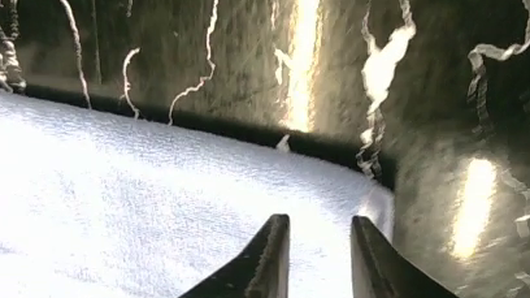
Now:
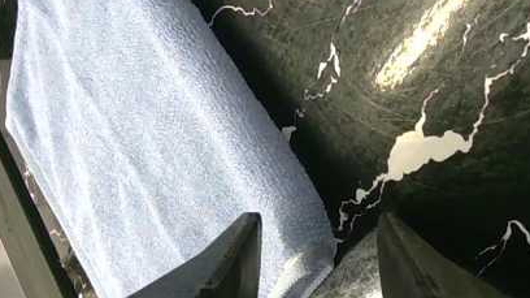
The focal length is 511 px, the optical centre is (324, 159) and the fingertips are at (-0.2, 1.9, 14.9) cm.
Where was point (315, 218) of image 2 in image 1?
[351, 179]
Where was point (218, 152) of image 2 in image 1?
[245, 211]
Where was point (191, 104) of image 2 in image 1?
[197, 193]
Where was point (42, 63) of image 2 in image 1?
out of view
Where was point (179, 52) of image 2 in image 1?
[167, 152]
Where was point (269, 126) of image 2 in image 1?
[268, 151]
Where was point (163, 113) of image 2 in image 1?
[174, 230]
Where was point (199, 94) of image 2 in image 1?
[200, 165]
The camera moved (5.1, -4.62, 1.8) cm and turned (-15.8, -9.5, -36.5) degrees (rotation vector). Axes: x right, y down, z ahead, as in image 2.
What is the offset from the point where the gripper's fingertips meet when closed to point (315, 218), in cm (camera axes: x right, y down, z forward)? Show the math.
Match in image 1: (351, 179)
Lens distortion: small
Without the rotation = (351, 179) rotated by (15.8, 9.5, 36.5) degrees = (461, 84)
Parallax in x = 461 - 315 = 146 px
Pixels from centre = 461 - 324 = 137 px
Depth = (focal length × move right - pixels from centre × move ahead) / parallax = (511 × 5.1 - 137 × 1.8) / 146 = (2606.1 - 246.6) / 146 = 2359.5 / 146 = 16.2 cm
Right of the camera = (x - centre x) × depth / focal length = (315 - 324) × 16.2 / 511 = -0.3 cm
Down from the camera = (y - centre y) × depth / focal length = (218 - 159) × 16.2 / 511 = 1.9 cm
From the fingertips = (right, down, depth) - fingertips = (-0.3, 1.9, 16.2) - (-0.2, 1.9, 14.9) = (-0.1, 0.0, 1.3) cm
Between the fingers? maybe
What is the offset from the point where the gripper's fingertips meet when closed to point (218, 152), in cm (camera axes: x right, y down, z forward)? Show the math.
Match in image 1: (245, 211)
Lens distortion: small
Without the rotation = (245, 211) rotated by (15.8, 9.5, 36.5) degrees = (353, 47)
Parallax in x = 353 - 218 = 135 px
Pixels from centre = 353 - 324 = 29 px
Depth = (focal length × move right - pixels from centre × move ahead) / parallax = (511 × 5.1 - 29 × 1.8) / 135 = (2606.1 - 52.2) / 135 = 2553.9 / 135 = 18.9 cm
Right of the camera = (x - centre x) × depth / focal length = (218 - 324) × 18.9 / 511 = -3.9 cm
Down from the camera = (y - centre y) × depth / focal length = (152 - 159) × 18.9 / 511 = -0.3 cm
From the fingertips = (right, down, depth) - fingertips = (-3.9, -0.3, 18.9) - (-0.2, 1.9, 14.9) = (-3.7, -2.2, 4.0) cm
Between the fingers? no
